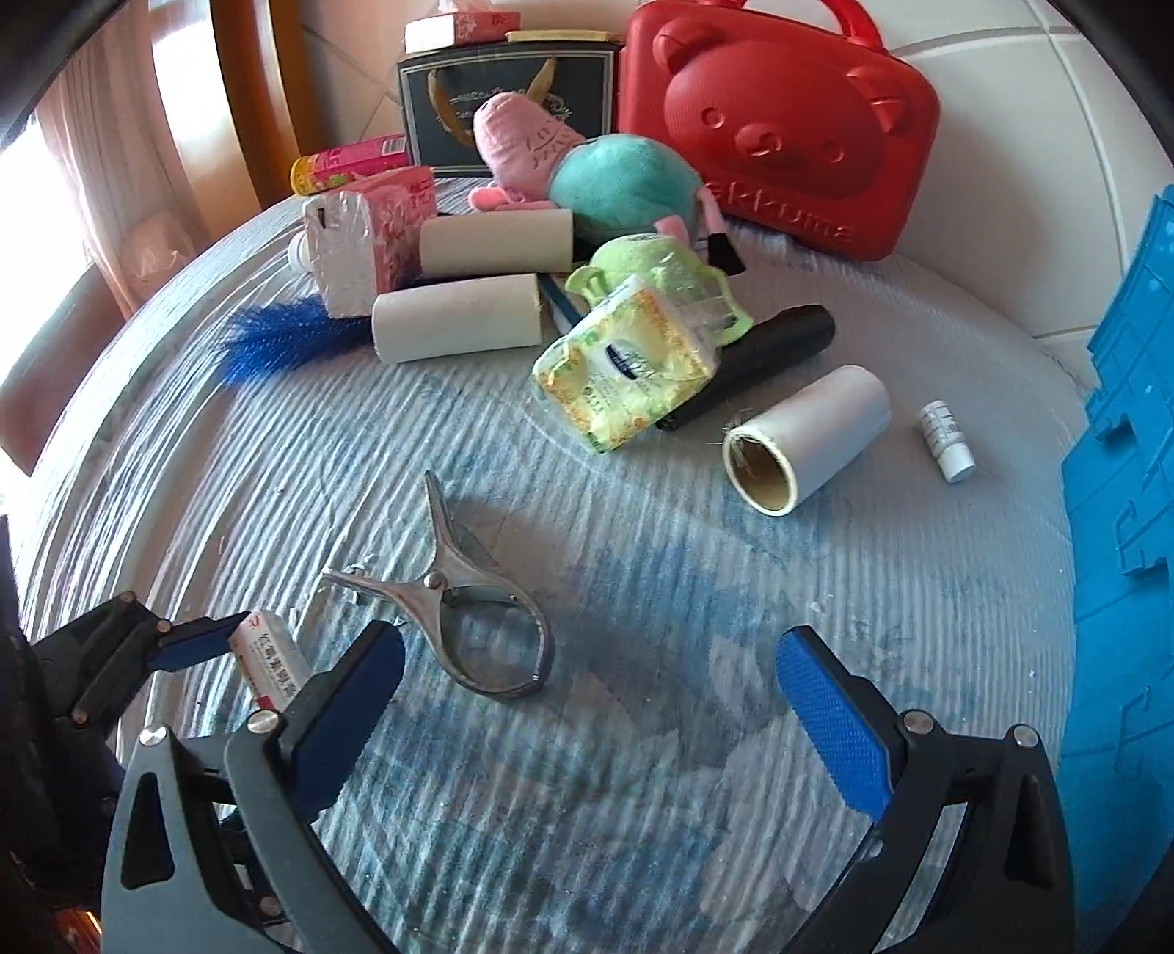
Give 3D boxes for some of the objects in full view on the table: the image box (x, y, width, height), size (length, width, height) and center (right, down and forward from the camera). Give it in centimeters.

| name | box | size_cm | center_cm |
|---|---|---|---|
| white cardboard roll | [723, 365, 169, 151] | [9.6, 4.7, 4.4] | [11.9, -2.0, 21.5] |

